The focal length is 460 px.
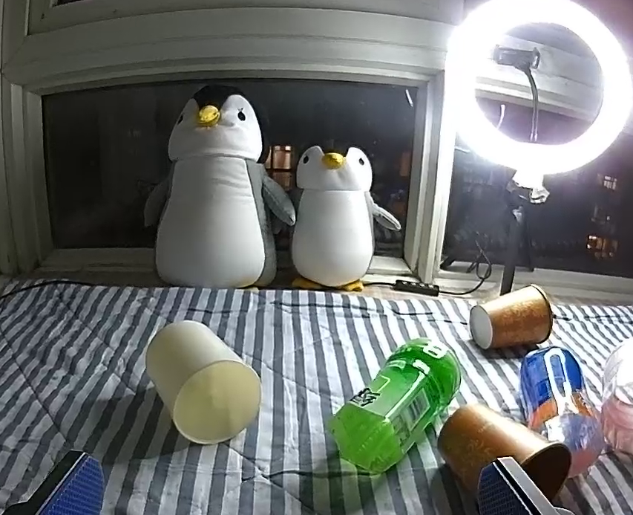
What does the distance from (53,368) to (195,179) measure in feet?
1.039

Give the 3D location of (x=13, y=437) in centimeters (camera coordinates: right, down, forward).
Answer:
(-26.0, 14.6, 30.6)

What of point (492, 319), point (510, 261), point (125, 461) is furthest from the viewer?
point (510, 261)

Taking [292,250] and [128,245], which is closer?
[292,250]

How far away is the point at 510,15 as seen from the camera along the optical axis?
492 millimetres

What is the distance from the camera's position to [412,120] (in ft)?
2.393

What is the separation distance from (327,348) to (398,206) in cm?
36.2

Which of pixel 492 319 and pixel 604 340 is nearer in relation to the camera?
pixel 492 319

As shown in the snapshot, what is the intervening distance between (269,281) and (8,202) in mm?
496

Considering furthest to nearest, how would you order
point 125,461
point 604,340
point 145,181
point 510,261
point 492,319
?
point 145,181
point 510,261
point 604,340
point 492,319
point 125,461

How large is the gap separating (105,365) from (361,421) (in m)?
0.281

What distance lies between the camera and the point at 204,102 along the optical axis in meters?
0.598

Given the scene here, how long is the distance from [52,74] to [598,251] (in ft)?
3.486

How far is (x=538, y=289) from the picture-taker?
1.713 ft

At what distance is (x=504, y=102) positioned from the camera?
2.210 ft

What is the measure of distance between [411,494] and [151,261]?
0.595 m

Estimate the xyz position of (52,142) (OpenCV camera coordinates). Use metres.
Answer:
(-0.477, -0.227, 0.721)

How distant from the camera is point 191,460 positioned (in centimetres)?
31.6

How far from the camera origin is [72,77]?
0.643m

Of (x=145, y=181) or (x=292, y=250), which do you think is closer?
(x=292, y=250)

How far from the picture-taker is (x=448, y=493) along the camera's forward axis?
0.298 metres

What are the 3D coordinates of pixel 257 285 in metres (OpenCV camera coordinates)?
(-0.087, 0.041, 0.673)

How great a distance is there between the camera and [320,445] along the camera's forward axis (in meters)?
0.348
